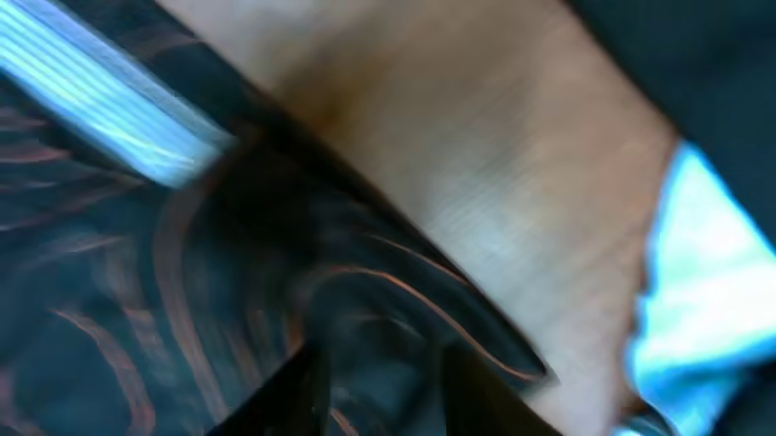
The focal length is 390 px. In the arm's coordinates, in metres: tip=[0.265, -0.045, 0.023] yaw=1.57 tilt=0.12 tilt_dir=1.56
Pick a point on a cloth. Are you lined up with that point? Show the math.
Cloth: pixel (206, 248)
Where the gripper would land: (372, 287)
Offset right in the image ≈ -0.048 m
Offset up in the image ≈ 0.015 m
Image right, in the arm's axes = (cos(yaw), sin(yaw)) = (cos(1.57), sin(1.57)) = (0.001, 1.000)
Image up, in the arm's axes = (-sin(yaw), cos(yaw)) = (-1.000, 0.001)
Move = offset right × image right + offset up × image up = -0.048 × (0.001, 1.000) + 0.015 × (-1.000, 0.001) = (-0.015, -0.048) m
Goal = tip + move = (0.265, -0.045) + (-0.015, -0.048) = (0.250, -0.093) m
Length of the move = √((-0.015)² + (-0.048)²) = 0.050 m
Lined up (within 0.02 m)? 0.050 ≥ 0.02, so no
